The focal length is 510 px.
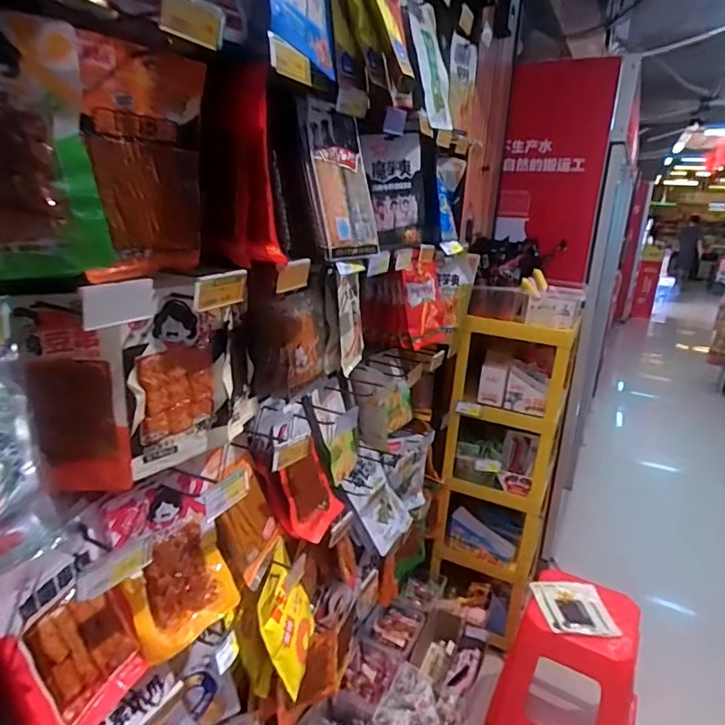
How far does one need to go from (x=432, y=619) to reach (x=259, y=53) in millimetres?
1739

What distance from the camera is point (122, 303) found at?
52.5cm

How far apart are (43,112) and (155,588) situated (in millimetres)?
645

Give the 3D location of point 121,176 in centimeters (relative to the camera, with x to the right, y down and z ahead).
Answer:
(-28.7, -22.2, 61.1)

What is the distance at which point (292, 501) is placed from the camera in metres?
1.062

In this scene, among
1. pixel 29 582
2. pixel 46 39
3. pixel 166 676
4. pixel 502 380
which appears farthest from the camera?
pixel 502 380

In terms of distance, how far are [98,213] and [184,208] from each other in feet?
0.514

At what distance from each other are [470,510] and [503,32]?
64.11 inches

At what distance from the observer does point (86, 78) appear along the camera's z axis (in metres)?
0.544

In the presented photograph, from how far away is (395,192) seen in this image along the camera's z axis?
3.867 feet

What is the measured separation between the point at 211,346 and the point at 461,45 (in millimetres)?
1133

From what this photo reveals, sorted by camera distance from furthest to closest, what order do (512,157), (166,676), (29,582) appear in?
(512,157) → (166,676) → (29,582)

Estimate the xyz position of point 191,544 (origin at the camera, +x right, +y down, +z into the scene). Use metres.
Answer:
(-0.278, 0.297, 0.836)

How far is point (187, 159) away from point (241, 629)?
0.837 metres

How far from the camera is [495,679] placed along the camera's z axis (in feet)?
5.439

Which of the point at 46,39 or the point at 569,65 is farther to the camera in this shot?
the point at 569,65

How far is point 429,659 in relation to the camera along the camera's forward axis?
1.732 m

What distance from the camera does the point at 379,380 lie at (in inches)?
54.41

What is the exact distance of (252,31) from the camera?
2.217 ft

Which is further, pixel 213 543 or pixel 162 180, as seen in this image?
pixel 213 543

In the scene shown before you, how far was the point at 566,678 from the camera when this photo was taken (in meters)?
1.447

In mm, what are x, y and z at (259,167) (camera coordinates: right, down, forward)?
(-139, -263, 693)

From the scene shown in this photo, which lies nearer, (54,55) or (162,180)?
(54,55)
